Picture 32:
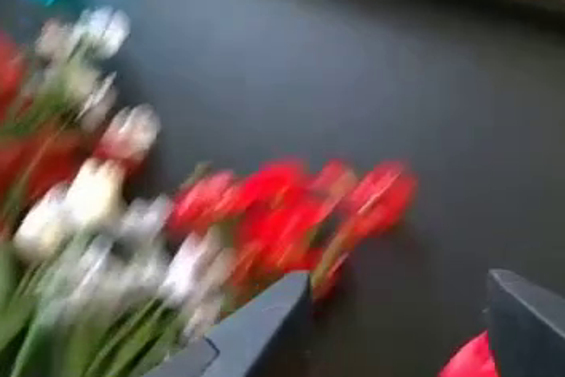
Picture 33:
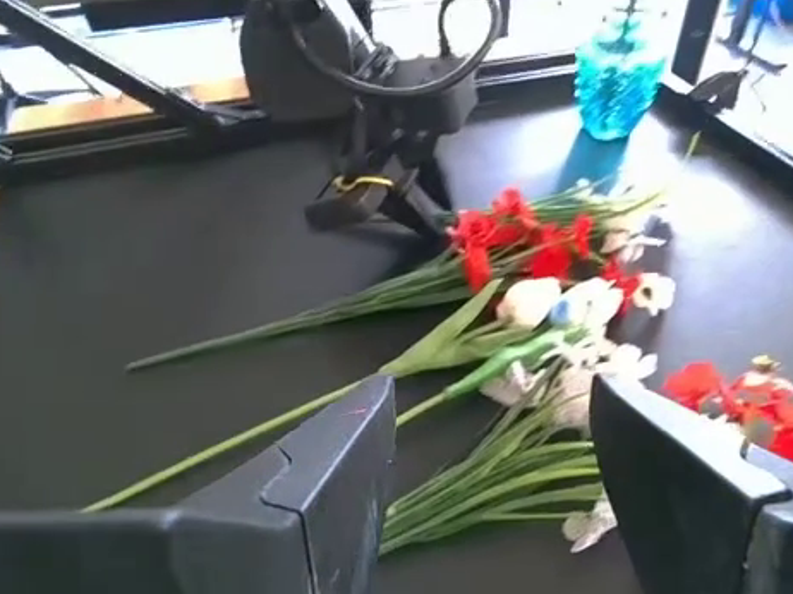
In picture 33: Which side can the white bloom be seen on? right
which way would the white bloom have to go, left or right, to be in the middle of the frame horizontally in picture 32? right
